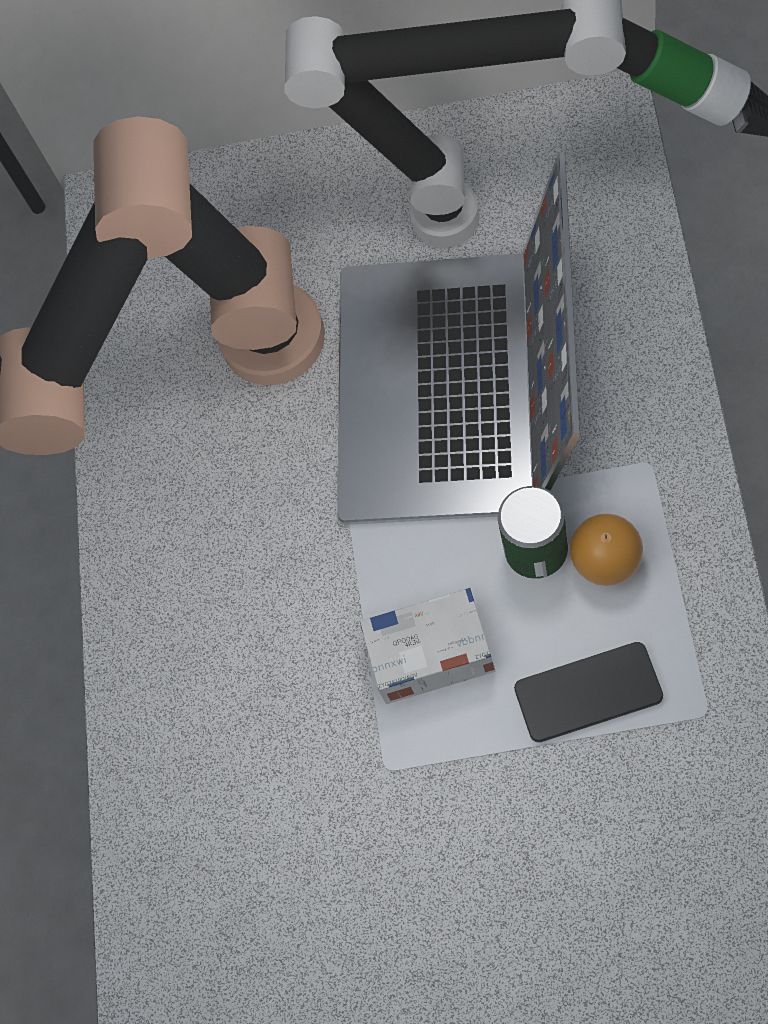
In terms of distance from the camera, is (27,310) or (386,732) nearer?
(386,732)

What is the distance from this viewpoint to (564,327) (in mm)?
1696

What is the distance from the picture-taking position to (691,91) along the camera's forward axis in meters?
1.76

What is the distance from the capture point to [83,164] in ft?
6.95

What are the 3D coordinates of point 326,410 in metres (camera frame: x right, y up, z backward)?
(-0.071, 0.126, -1.940)

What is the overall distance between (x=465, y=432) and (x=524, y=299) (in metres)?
0.19

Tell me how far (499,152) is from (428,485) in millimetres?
484

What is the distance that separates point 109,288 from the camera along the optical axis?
5.502 ft

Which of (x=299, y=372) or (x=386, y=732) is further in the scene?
(x=299, y=372)

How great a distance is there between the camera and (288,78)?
1.70 m

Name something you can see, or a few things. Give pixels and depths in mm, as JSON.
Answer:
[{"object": "box", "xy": [427, 646], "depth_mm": 1739}, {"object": "phone", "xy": [588, 692], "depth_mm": 1747}]

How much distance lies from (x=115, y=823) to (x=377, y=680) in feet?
1.14

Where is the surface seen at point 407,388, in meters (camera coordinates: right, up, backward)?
(0.029, 0.152, -1.919)

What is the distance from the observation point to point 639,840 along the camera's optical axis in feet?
5.54

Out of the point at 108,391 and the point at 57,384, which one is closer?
the point at 57,384

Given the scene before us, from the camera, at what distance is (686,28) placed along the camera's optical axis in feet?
9.66

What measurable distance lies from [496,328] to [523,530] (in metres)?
0.32

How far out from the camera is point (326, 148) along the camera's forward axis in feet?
6.85
